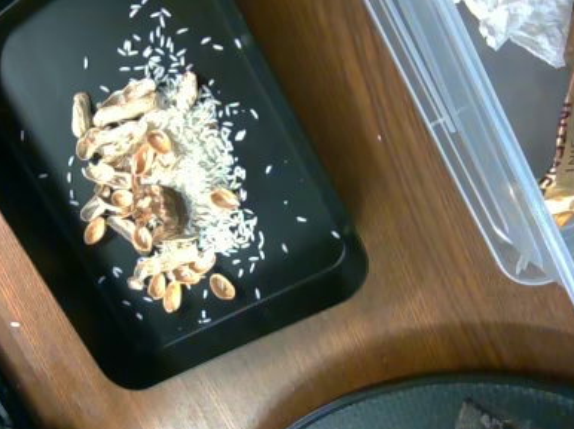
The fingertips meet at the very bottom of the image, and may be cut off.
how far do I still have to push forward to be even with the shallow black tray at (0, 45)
The shallow black tray at (0, 45): 27.1 centimetres.

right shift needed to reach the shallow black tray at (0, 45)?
No.

